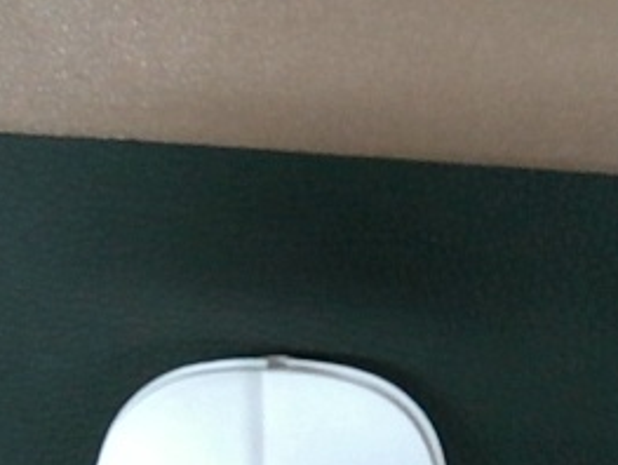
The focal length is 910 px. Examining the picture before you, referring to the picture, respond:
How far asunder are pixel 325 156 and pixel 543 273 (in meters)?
0.040

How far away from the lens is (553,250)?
5.71 inches

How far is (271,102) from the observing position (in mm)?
144

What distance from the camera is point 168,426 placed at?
5.14 inches

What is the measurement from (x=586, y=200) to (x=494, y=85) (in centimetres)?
2.3

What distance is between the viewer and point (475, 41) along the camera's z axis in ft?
0.468

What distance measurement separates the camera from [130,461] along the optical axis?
130 millimetres

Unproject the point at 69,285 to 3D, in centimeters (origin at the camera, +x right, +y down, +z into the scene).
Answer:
(-3.8, 0.9, 14.7)

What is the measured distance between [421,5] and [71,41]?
5.3cm

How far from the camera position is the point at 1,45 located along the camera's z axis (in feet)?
0.471

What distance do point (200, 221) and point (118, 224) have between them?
0.043 feet

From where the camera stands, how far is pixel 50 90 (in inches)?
5.68

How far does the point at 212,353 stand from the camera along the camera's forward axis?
14.8 cm

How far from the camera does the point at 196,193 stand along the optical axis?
0.145 m

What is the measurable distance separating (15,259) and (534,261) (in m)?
0.083

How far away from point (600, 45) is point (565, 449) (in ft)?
0.213

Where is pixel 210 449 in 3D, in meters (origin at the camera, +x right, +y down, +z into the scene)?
(-0.014, 0.032, 0.129)

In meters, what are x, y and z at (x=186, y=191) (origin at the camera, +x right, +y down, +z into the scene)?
(-0.019, -0.006, 0.145)
